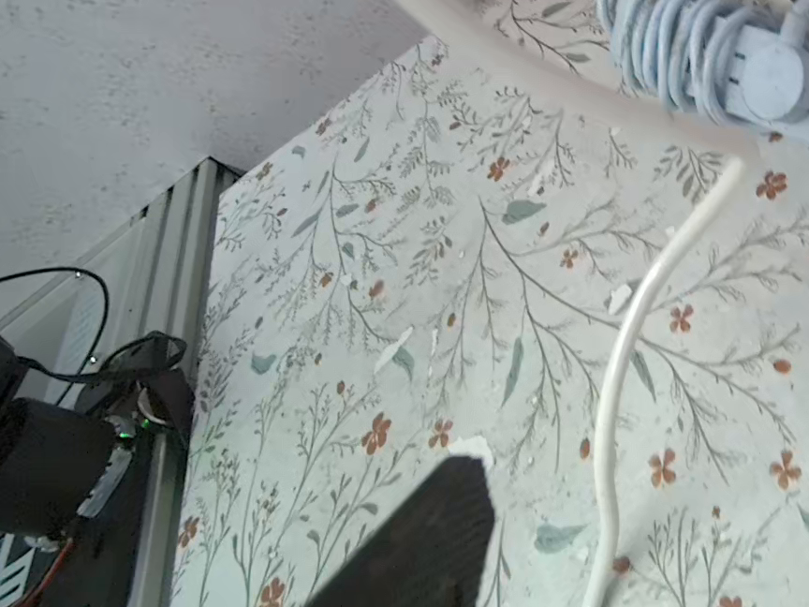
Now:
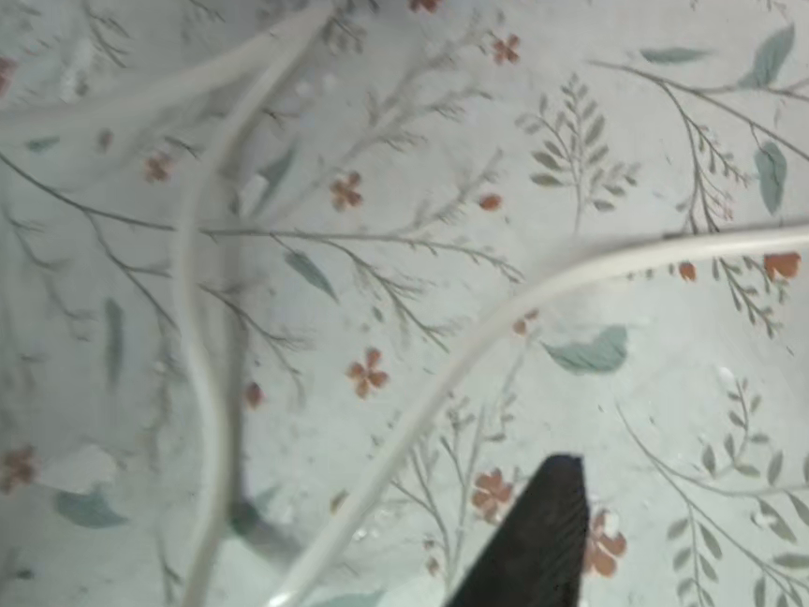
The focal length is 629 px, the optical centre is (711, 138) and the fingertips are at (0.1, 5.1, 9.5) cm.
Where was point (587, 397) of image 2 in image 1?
out of view
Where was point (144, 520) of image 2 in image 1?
[499, 507]
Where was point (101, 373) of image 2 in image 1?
[501, 389]
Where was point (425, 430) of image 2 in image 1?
[692, 535]
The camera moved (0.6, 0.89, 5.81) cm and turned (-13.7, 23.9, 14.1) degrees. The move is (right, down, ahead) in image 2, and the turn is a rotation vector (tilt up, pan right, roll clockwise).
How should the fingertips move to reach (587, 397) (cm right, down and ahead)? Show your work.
Match in image 1: out of view, so can't triangulate
Depth: about 19.8 cm
Right of the camera: about -3.9 cm
Down from the camera: about 7.6 cm
Offset = (right, down, depth) - fingertips = (-3.9, 7.6, 19.8) - (0.1, 5.1, 9.5) = (-4.0, 2.5, 10.3) cm
Would the fingertips close on that exact spot? no
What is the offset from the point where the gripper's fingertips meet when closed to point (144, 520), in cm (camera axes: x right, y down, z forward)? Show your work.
Match in image 1: (499, 507)
Lens distortion: small, but non-square pixels can throw off triangulation
Depth: about 20.8 cm
Right of the camera: about -18.8 cm
Down from the camera: about 11.8 cm
Offset = (right, down, depth) - fingertips = (-18.8, 11.8, 20.8) - (0.1, 5.1, 9.5) = (-18.9, 6.7, 11.3) cm
Would the fingertips close on that exact spot? no
